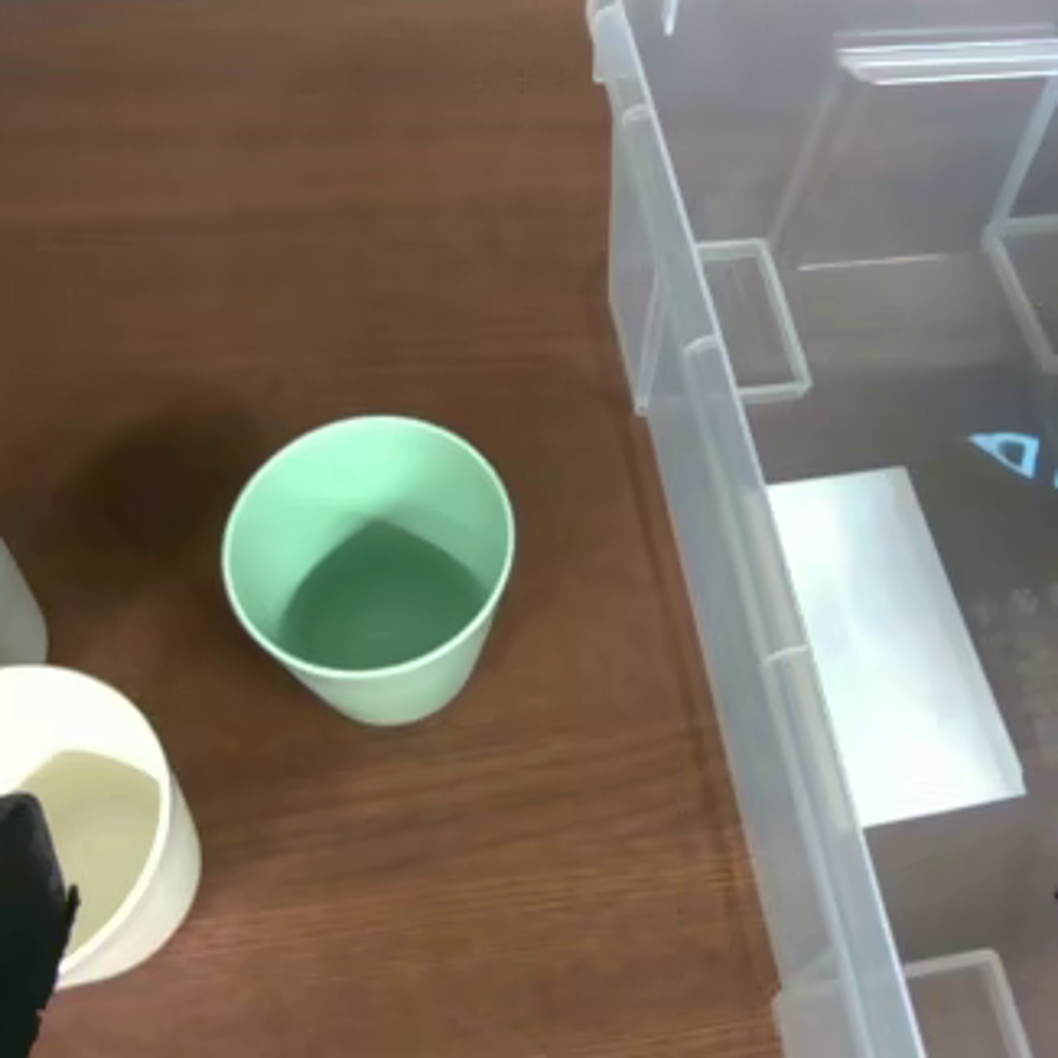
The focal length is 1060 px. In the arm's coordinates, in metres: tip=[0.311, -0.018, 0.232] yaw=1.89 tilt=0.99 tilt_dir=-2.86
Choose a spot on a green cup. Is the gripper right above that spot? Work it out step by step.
Green cup: at (366, 558)
Spot straight below the gripper: (516, 1016)
Gap right in the image ≈ -0.056 m
Gap up in the image ≈ 0.134 m
Image right, in the arm's axes = (cos(yaw), sin(yaw)) = (cos(1.89), sin(1.89)) = (-0.314, 0.949)
Image up, in the arm's axes = (-sin(yaw), cos(yaw)) = (-0.949, -0.314)
Move = gap right · image right + gap up · image up = -0.056 · (-0.314, 0.949) + 0.134 · (-0.949, -0.314) = (-0.110, -0.095) m
Target = tip + move = (0.311, -0.018) + (-0.110, -0.095) = (0.201, -0.113) m
Length of the move = √((-0.110)² + (-0.095)²) = 0.145 m
Lined up (within 0.02 m)? 0.145 ≥ 0.02, so no
